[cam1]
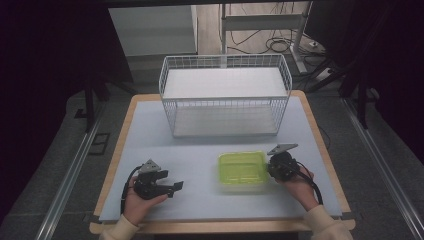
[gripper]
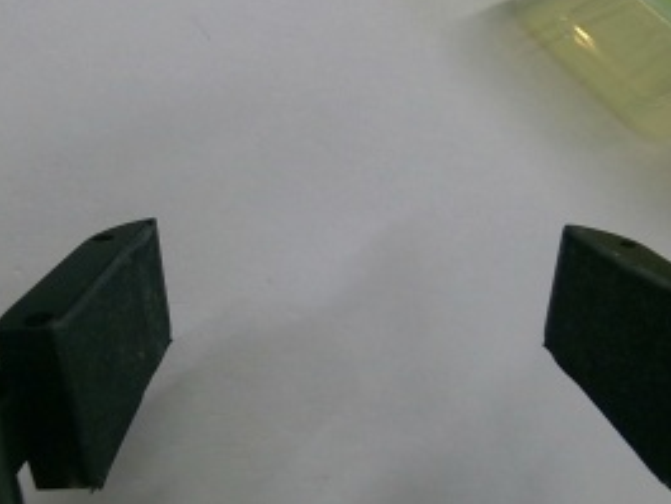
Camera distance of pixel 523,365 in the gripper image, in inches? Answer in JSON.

{"answer_in": 5.7}

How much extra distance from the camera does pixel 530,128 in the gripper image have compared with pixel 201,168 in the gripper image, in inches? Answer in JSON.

{"answer_in": 1.8}

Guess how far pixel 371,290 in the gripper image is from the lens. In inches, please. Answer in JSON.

{"answer_in": 5.6}

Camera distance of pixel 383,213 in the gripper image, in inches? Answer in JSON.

{"answer_in": 6.2}

